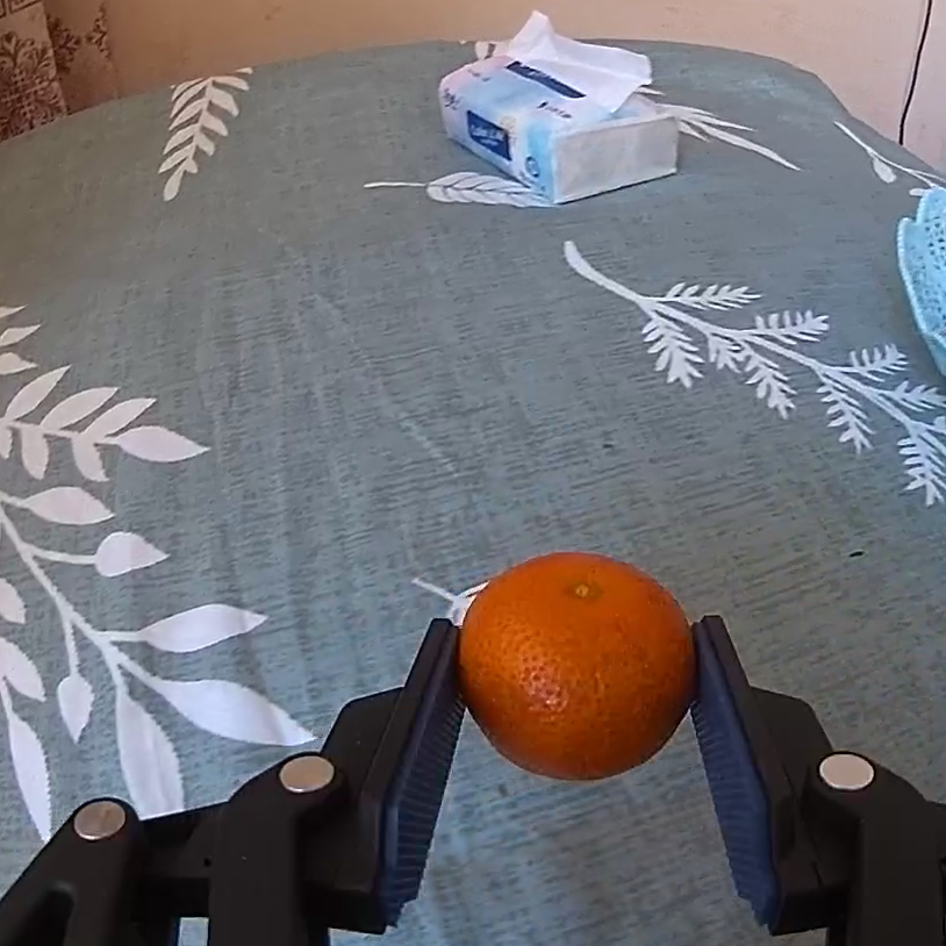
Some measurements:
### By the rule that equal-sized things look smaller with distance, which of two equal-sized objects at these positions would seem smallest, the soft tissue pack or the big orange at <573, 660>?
the soft tissue pack

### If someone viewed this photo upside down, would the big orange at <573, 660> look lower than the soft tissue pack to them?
no

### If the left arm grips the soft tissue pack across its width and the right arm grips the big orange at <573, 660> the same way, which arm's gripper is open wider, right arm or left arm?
left arm

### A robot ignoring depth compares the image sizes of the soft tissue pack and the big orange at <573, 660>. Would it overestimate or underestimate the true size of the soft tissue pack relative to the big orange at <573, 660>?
underestimate

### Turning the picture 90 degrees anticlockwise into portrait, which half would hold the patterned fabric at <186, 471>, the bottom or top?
bottom

